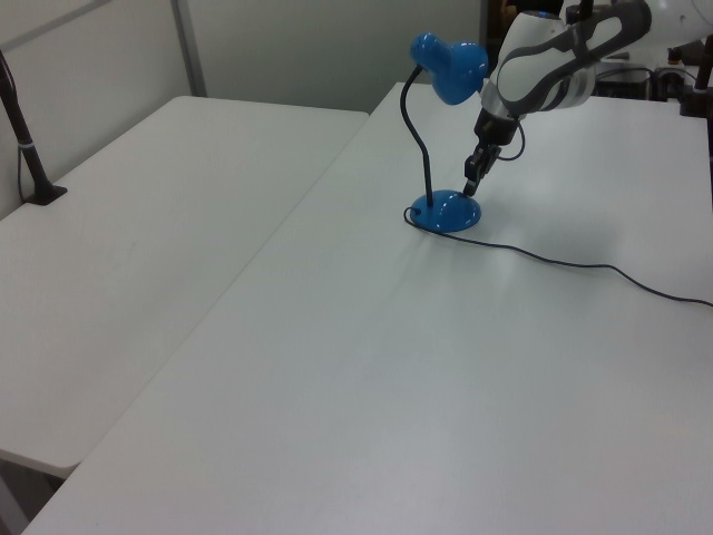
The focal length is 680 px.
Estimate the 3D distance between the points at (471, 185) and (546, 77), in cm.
33.1
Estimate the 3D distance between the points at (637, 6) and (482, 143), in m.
0.38
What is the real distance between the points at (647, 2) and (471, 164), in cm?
41.5
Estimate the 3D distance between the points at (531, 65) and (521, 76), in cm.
2.2
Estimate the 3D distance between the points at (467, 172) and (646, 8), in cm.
44.4
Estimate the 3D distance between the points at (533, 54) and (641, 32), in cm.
16.0
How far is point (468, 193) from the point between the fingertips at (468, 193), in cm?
0.7
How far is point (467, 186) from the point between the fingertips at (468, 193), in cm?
2.3
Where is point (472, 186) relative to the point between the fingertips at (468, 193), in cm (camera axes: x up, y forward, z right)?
1.0, -2.6, 0.5
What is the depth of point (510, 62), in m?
1.06
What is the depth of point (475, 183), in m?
1.33
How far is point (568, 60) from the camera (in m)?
1.00
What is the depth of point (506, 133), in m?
1.24
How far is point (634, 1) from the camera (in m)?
0.93
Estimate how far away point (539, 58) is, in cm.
103.0
